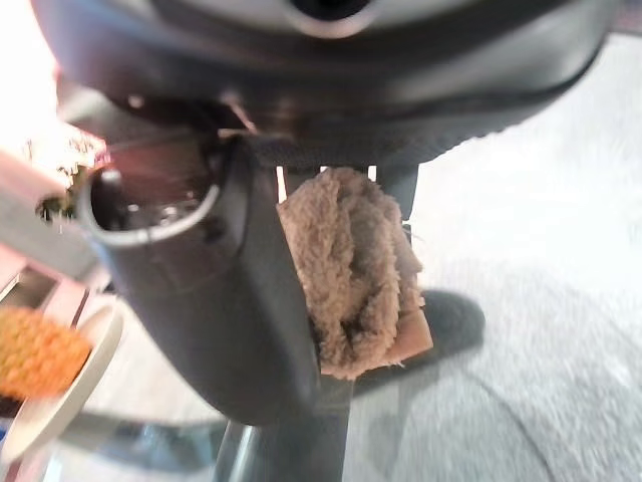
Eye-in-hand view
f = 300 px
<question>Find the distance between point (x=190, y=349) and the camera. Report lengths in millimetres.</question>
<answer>71 millimetres.</answer>
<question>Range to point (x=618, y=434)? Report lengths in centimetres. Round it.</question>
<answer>30 centimetres.</answer>
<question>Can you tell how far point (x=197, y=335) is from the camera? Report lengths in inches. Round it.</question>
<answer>3 inches.</answer>
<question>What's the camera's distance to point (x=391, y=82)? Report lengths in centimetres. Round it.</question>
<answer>5 centimetres.</answer>
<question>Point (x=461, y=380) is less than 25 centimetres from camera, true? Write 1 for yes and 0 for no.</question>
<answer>0</answer>
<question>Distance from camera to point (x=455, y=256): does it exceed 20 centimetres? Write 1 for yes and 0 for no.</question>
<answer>1</answer>
